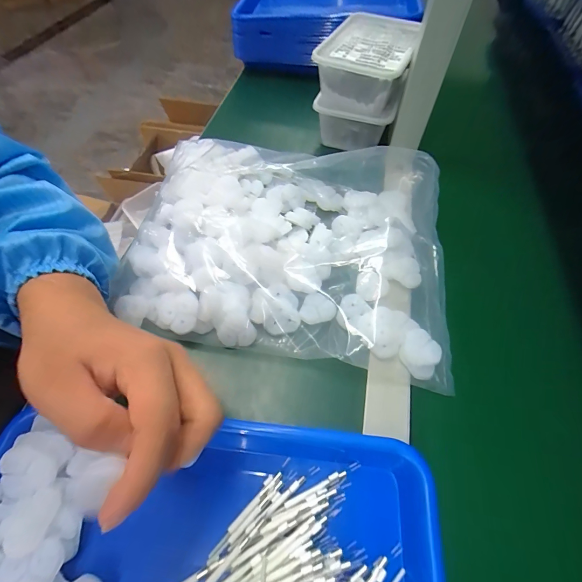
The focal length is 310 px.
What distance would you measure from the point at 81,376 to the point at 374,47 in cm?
49.2

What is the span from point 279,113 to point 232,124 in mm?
125

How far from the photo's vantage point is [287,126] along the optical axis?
1.734 feet

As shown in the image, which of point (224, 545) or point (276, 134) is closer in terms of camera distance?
point (224, 545)

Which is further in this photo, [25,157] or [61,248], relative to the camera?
[25,157]

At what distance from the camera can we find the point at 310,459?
25.9cm

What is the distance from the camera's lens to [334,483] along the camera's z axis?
0.24 meters

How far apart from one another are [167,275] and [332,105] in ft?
1.08

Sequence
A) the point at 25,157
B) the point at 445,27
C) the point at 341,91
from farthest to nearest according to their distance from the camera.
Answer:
the point at 341,91 → the point at 445,27 → the point at 25,157

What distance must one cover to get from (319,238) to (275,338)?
12.5 cm

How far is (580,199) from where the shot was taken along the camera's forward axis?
0.57 m

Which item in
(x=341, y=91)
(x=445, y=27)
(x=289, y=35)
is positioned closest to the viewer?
(x=445, y=27)

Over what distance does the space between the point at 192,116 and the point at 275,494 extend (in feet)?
3.57

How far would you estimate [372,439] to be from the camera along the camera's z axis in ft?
0.81

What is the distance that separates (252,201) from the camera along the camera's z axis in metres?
0.39

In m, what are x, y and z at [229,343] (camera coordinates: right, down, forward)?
(-0.061, 0.051, 0.309)

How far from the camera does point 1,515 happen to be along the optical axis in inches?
8.62

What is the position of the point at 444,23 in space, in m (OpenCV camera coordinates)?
(0.165, -0.289, 0.339)

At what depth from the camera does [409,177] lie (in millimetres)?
419

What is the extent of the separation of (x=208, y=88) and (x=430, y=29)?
1597mm

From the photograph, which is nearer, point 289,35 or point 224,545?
point 224,545

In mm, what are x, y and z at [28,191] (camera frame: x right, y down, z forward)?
(-211, -80, 253)

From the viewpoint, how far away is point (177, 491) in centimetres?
25.3
